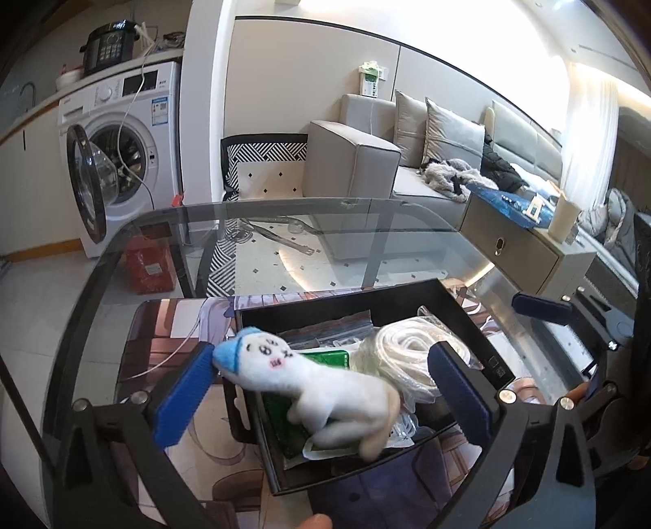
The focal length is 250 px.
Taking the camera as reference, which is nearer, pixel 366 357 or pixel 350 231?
pixel 366 357

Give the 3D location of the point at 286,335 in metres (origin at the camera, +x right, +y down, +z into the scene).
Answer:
(-0.028, 0.048, 0.181)

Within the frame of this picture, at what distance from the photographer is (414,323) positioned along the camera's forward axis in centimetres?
16.9

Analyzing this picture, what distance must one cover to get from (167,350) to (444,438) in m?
0.266

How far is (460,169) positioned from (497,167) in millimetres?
465

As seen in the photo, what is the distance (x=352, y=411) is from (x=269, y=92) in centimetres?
155.4

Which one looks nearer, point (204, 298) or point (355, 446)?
point (355, 446)

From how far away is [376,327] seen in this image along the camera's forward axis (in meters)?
0.196

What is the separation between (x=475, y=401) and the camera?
6.6 centimetres

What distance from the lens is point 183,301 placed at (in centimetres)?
24.8

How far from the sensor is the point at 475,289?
334 millimetres

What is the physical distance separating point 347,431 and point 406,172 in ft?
4.384

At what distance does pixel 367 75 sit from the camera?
1146 millimetres

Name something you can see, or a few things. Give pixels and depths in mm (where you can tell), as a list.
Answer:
- grey sofa (354, 159): 805 mm
- green packet (326, 360)
- black box (437, 299): 209 mm

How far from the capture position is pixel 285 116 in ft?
4.176

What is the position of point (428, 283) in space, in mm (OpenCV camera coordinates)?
(92, 12, 207)

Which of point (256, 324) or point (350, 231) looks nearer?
point (256, 324)

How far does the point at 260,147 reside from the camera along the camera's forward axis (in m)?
1.340
